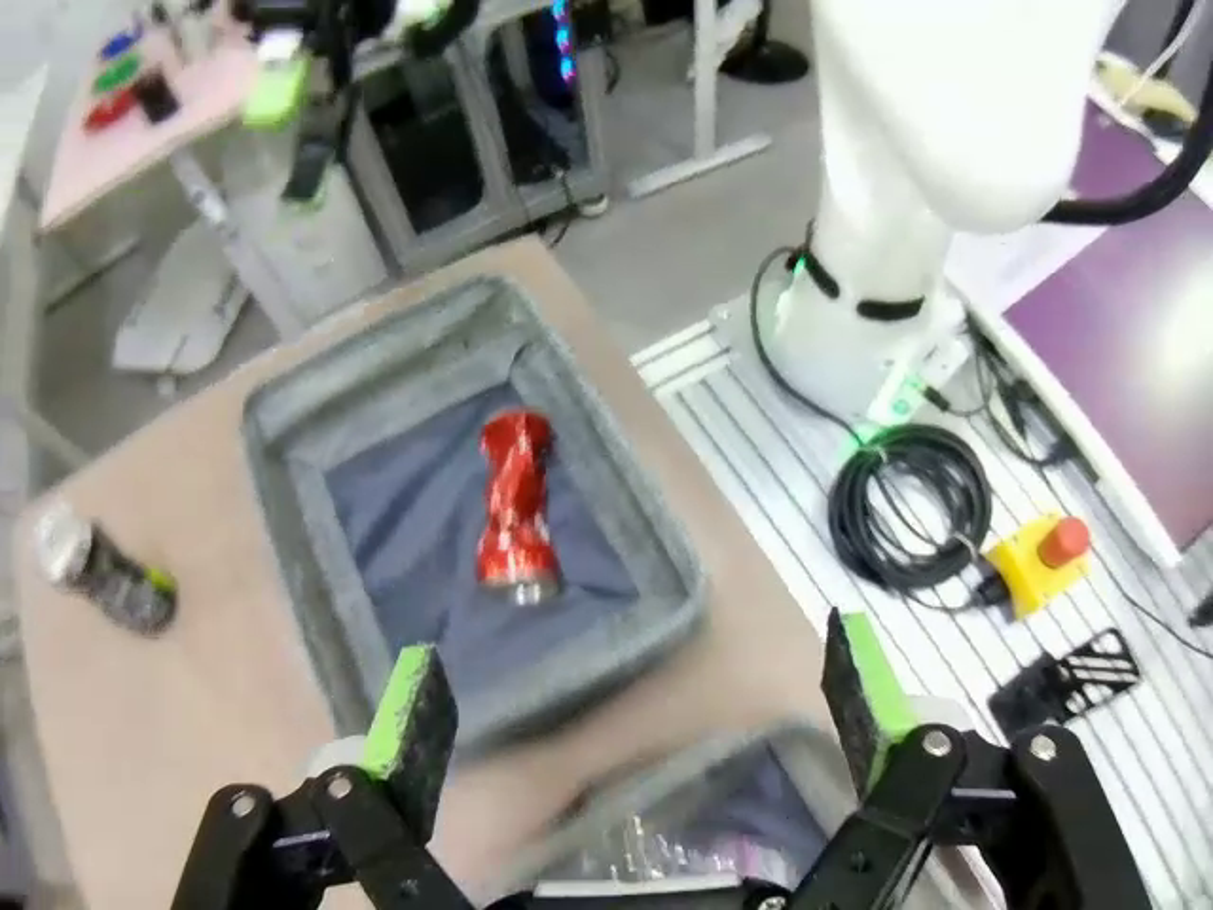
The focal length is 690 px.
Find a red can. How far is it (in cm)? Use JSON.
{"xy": [516, 501], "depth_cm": 41.8}
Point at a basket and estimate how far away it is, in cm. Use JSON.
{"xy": [287, 406], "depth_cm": 45.8}
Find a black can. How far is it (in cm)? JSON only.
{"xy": [105, 575], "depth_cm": 37.0}
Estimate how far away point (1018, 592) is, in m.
0.51
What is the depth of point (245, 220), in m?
1.35
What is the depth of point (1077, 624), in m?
0.53
